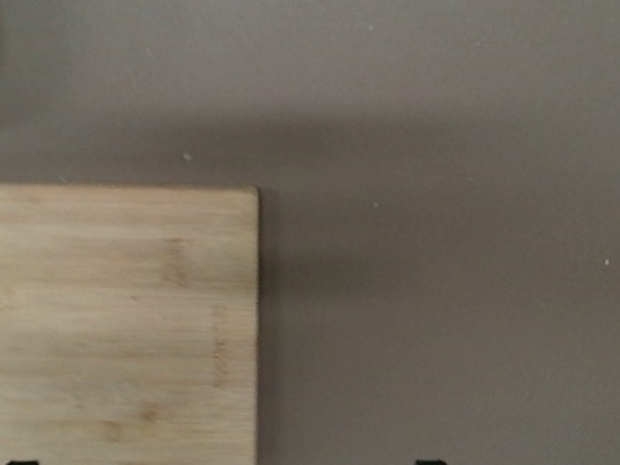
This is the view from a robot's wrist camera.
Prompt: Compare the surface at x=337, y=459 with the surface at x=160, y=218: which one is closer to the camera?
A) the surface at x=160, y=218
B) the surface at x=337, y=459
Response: A)

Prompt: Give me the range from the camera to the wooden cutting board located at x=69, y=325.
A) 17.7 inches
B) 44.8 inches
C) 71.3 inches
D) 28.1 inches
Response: A)

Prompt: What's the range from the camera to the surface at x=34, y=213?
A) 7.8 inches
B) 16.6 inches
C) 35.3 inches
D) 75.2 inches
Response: B)

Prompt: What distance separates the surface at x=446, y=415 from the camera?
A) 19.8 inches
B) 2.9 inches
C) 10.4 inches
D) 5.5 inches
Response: A)

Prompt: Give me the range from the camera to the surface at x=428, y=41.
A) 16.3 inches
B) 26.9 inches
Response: A)

